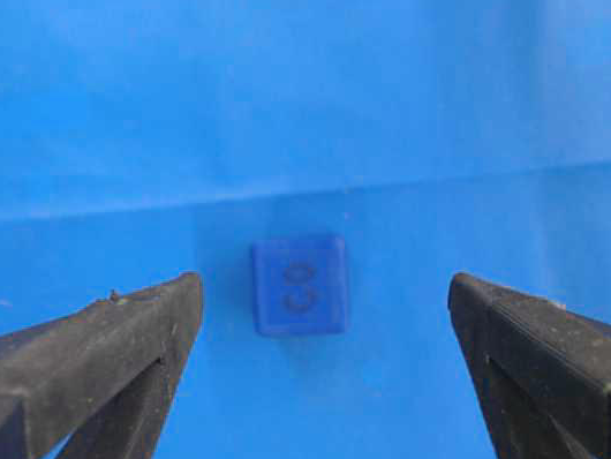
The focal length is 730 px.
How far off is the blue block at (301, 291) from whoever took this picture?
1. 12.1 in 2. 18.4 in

1

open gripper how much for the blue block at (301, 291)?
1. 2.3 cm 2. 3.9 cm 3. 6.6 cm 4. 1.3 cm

2

